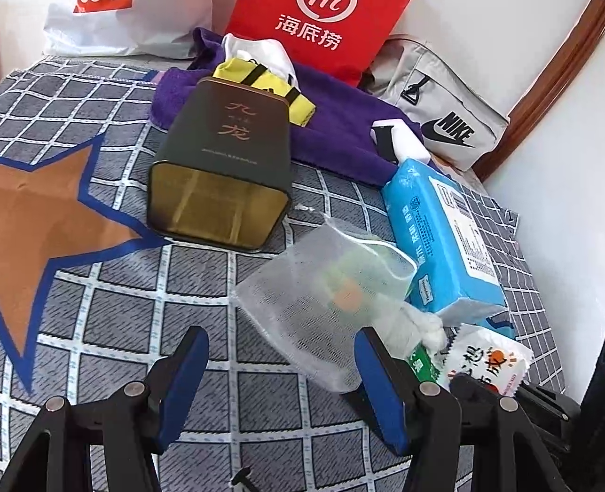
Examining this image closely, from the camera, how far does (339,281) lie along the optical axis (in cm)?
19.5

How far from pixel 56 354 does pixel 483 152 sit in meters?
0.715

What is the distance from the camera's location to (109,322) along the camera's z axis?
124 millimetres

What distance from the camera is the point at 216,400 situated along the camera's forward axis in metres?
0.129

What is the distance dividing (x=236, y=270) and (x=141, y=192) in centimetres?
8.9

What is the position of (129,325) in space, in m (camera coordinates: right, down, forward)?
(-0.091, 0.042, 0.130)

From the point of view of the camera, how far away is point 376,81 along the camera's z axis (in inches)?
16.84

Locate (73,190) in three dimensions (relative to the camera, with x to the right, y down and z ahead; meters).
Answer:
(-0.158, -0.041, 0.152)

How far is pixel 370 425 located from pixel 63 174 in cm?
27.9

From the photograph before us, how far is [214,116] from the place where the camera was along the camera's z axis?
163 mm

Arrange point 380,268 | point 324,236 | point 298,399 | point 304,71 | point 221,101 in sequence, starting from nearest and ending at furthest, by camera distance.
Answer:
point 298,399 → point 221,101 → point 380,268 → point 324,236 → point 304,71

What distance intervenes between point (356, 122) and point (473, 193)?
11.86 inches

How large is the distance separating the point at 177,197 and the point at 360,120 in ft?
1.106

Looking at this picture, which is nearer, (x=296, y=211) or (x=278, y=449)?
(x=278, y=449)

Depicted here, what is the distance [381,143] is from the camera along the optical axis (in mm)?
351

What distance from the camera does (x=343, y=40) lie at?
351 mm

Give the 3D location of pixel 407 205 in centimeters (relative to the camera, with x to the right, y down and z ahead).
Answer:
(10.2, -3.9, 26.7)

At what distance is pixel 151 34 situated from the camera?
0.823 ft

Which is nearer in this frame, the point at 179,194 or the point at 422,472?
the point at 422,472

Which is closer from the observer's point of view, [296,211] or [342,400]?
[342,400]

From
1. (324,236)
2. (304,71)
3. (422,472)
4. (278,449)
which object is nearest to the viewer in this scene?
(422,472)

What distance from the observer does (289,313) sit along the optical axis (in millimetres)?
177

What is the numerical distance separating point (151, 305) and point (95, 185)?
0.332 ft
